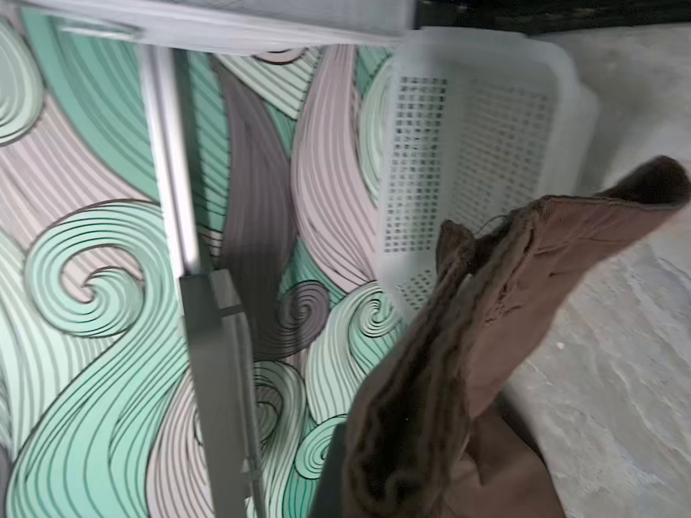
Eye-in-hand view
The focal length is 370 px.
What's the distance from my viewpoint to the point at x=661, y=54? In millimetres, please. 287
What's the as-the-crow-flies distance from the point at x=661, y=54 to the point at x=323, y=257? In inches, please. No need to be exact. 18
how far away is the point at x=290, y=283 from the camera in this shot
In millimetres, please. 592
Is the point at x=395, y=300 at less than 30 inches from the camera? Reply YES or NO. YES
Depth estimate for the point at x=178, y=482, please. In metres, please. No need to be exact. 0.63
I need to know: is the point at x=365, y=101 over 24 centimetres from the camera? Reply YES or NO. YES
